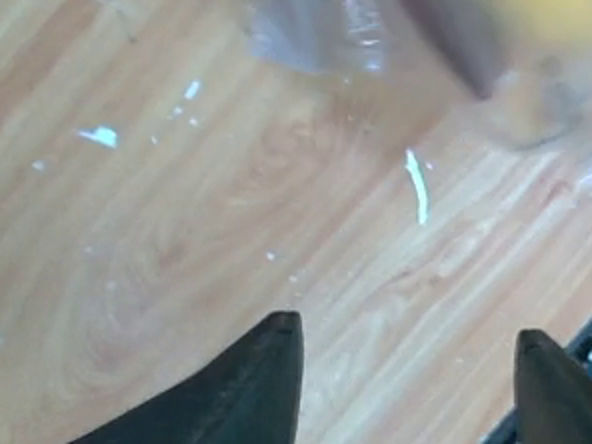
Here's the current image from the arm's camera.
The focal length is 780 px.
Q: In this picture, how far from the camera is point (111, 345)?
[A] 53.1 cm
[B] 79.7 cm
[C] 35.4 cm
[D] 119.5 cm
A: C
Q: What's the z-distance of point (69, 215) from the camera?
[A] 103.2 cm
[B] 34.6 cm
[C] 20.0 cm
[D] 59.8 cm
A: B
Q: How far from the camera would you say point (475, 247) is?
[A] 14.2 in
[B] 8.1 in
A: A
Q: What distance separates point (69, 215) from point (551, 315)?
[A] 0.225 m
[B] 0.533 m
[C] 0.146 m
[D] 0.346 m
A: A
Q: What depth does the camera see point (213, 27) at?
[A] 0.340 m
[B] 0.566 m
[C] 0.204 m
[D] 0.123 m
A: A
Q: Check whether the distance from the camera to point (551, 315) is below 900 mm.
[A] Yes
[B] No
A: A
